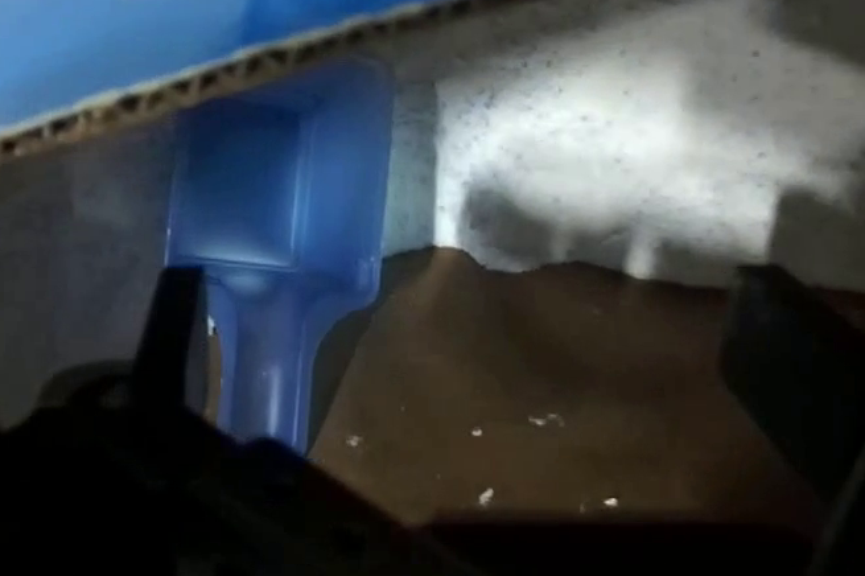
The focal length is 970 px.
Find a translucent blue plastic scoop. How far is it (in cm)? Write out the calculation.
Position in the image: (280, 177)
Opposite edges: (168, 242), (379, 260)
Span in pixels = √((379 − 168)² + (260 − 242)²) = 212 px
Physical span ≈ 6.0 cm
Depth = focal length × physical span ÷ span in pixels = 970 × 6.0 ÷ 212 = 27.5 cm
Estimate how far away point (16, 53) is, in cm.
12.8
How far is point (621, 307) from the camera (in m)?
0.278
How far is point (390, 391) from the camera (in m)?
0.270
